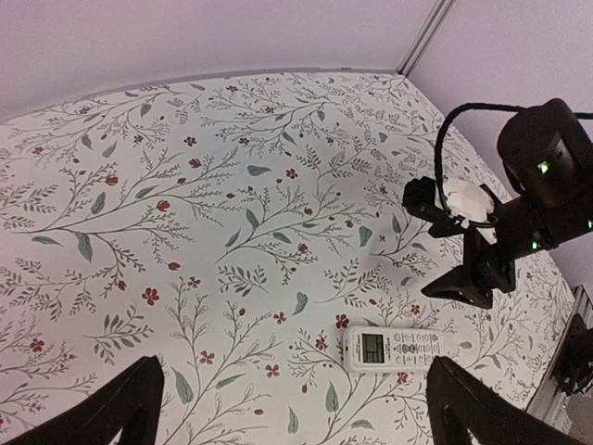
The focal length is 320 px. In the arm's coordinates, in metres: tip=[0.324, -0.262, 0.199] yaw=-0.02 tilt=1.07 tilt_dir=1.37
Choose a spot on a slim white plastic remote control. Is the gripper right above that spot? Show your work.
Slim white plastic remote control: at (373, 349)
Spot straight below the gripper: (225, 397)
Error right in the picture ≈ 0.141 m
Error up in the picture ≈ 0.050 m
Picture right, in the arm's axes = (cos(yaw), sin(yaw)) = (cos(-0.02), sin(-0.02)) = (1.000, -0.020)
Picture up, in the arm's axes = (-sin(yaw), cos(yaw)) = (0.020, 1.000)
Move = error right · picture right + error up · picture up = 0.141 · (1.000, -0.020) + 0.050 · (0.020, 1.000) = (0.142, 0.047) m
Goal = tip + move = (0.324, -0.262) + (0.142, 0.047) = (0.466, -0.215) m
Distance to move = √(0.142² + 0.047²) = 0.150 m
Lined up (within 0.02 m)? 0.150 ≥ 0.02, so no
